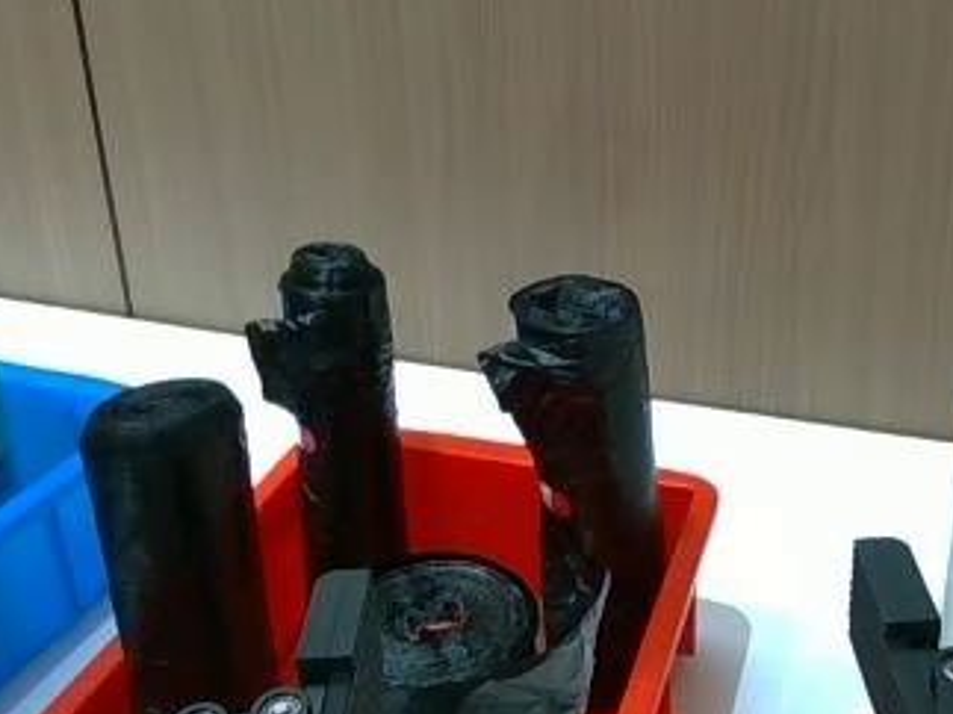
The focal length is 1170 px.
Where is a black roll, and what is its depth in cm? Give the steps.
Location: (163, 446)
Edges: (119, 630), (264, 607)
Size in the image = √((264 − 119)² + (630 − 607)²) = 147 px
True size ≈ 4.1 cm
Distance = focal length × true size ÷ size in the image = 1170 × 4.1 ÷ 147 = 32.6 cm
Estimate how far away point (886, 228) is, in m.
0.588
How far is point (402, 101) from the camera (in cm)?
64.4
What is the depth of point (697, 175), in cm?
60.8
